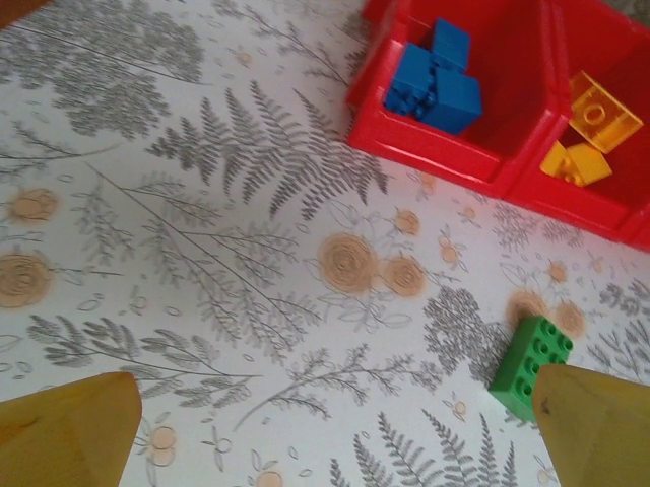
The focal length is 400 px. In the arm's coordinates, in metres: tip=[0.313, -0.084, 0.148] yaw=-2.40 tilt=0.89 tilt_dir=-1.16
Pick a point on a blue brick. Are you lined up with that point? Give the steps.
Blue brick: pixel (454, 109)
Where the gripper would land if lowered vertically: (243, 395)
Error right in the image: about 0.132 m
Error up in the image: about 0.193 m
Image right, in the arm's axes = (cos(yaw), sin(yaw)) = (cos(-2.40), sin(-2.40)) = (-0.737, -0.675)
Image up, in the arm's axes = (-sin(yaw), cos(yaw)) = (0.675, -0.737)
Move = error right * image right + error up * image up = 0.132 * (-0.737, -0.675) + 0.193 * (0.675, -0.737) = (0.033, -0.231) m
Target = tip + move = (0.313, -0.084) + (0.033, -0.231) = (0.346, -0.315) m
Length of the move = sqrt(0.033^2 + (-0.231)^2) = 0.233 m
Lined up (within 0.02 m)? 0.233 >= 0.02, so no
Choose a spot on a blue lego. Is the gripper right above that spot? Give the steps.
Blue lego: pixel (450, 48)
Where the gripper would land if lowered vertically: (243, 395)
Error right in the image: about 0.133 m
Error up in the image: about 0.247 m
Image right, in the arm's axes = (cos(yaw), sin(yaw)) = (cos(-2.40), sin(-2.40)) = (-0.737, -0.675)
Image up, in the arm's axes = (-sin(yaw), cos(yaw)) = (0.675, -0.737)
Move = error right * image right + error up * image up = 0.133 * (-0.737, -0.675) + 0.247 * (0.675, -0.737) = (0.069, -0.272) m
Target = tip + move = (0.313, -0.084) + (0.069, -0.272) = (0.382, -0.356) m
Length of the move = sqrt(0.069^2 + (-0.272)^2) = 0.281 m
Lined up (within 0.02 m)? 0.281 >= 0.02, so no
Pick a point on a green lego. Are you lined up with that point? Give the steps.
Green lego: pixel (538, 344)
Where the gripper would land if lowered vertically: (243, 395)
Error right in the image: about 0.187 m
Error up in the image: about 0.029 m
Image right, in the arm's axes = (cos(yaw), sin(yaw)) = (cos(-2.40), sin(-2.40)) = (-0.737, -0.675)
Image up, in the arm's axes = (-sin(yaw), cos(yaw)) = (0.675, -0.737)
Move = error right * image right + error up * image up = 0.187 * (-0.737, -0.675) + 0.029 * (0.675, -0.737) = (-0.118, -0.148) m
Target = tip + move = (0.313, -0.084) + (-0.118, -0.148) = (0.195, -0.232) m
Length of the move = sqrt((-0.118)^2 + (-0.148)^2) = 0.189 m
Lined up (within 0.02 m)? 0.189 >= 0.02, so no
